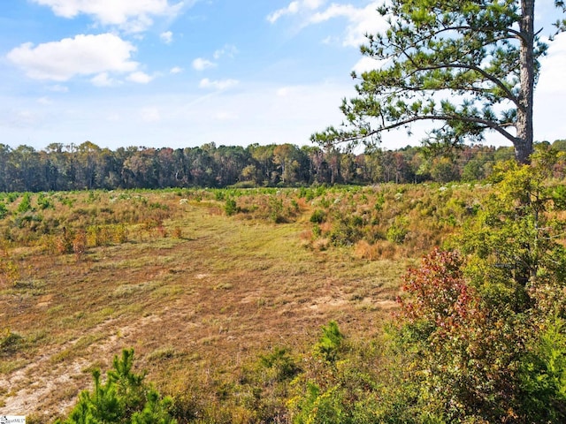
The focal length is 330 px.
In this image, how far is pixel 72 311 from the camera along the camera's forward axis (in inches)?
337

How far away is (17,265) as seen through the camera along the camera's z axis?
12.1 m

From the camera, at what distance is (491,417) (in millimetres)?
3248

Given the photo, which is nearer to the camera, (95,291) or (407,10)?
(407,10)

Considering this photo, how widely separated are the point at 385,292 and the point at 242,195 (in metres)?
29.7

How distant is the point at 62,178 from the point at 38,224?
7020cm

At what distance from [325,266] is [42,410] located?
28.6 feet

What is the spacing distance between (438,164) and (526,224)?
2.85 metres

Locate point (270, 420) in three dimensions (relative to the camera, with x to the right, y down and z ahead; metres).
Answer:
(-0.17, 2.79, 4.41)

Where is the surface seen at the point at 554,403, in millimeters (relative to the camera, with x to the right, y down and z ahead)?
(2476, 1743, 3010)

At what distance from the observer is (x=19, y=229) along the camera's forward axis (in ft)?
56.2

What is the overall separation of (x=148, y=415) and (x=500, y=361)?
339 centimetres

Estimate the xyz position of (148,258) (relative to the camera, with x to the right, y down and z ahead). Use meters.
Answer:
(-5.47, 1.88, 13.42)

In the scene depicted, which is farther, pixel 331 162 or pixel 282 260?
pixel 331 162

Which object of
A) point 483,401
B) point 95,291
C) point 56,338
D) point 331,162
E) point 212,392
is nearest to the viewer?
point 483,401

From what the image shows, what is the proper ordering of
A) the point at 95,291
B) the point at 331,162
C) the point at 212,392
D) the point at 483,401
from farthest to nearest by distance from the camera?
1. the point at 331,162
2. the point at 95,291
3. the point at 212,392
4. the point at 483,401

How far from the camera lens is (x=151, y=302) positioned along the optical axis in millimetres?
9055

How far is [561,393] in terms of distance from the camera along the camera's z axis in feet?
9.57

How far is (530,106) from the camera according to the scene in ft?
17.7

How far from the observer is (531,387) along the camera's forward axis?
3104 mm

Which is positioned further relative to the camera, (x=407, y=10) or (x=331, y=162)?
(x=331, y=162)

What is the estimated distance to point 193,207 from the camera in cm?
2898

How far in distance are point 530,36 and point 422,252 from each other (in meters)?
7.91
